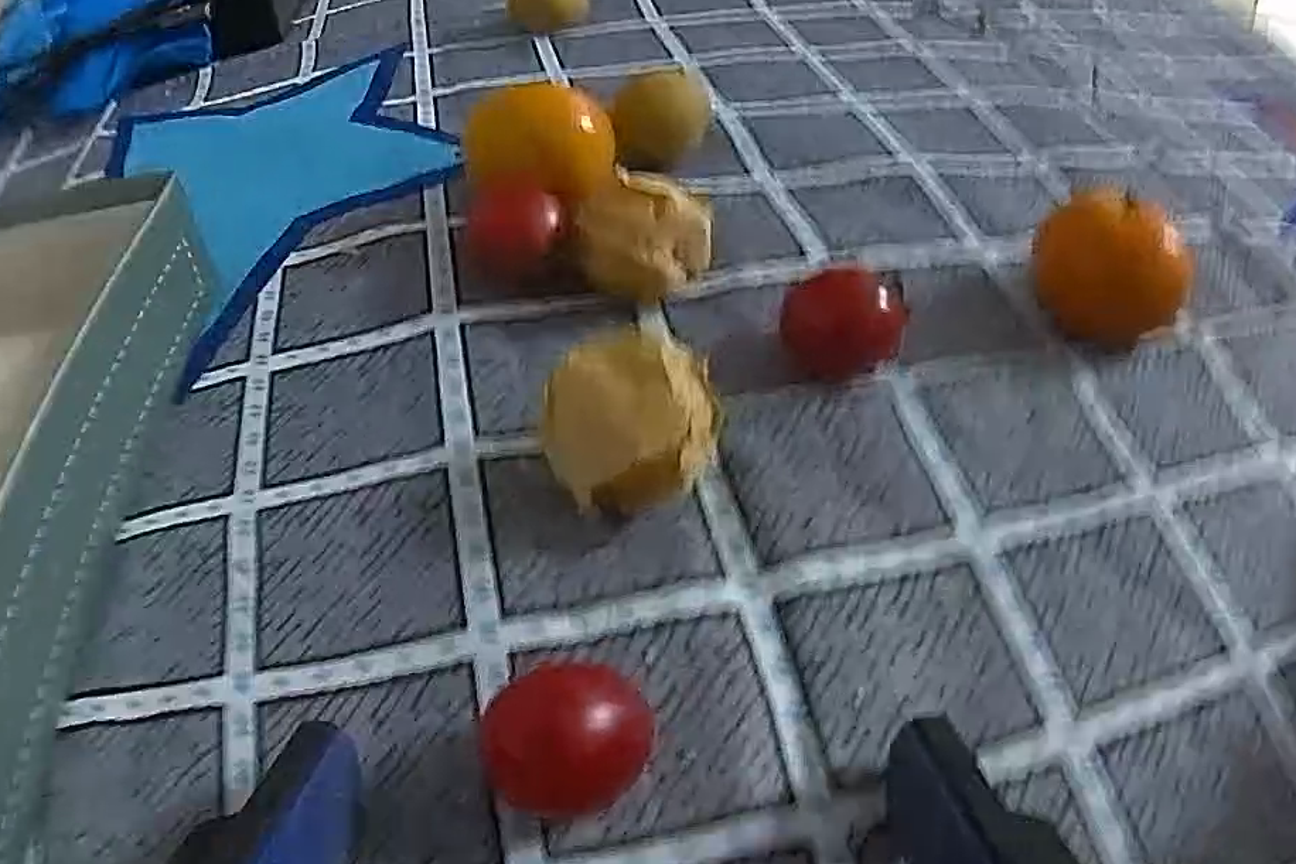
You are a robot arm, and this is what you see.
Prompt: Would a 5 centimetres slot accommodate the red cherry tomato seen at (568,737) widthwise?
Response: yes

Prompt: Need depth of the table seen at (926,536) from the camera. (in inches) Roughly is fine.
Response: From the lens, the table seen at (926,536) is about 6 inches away.

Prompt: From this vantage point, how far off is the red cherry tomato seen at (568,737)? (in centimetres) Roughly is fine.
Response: Measured from the camera, the red cherry tomato seen at (568,737) is 10 centimetres away.

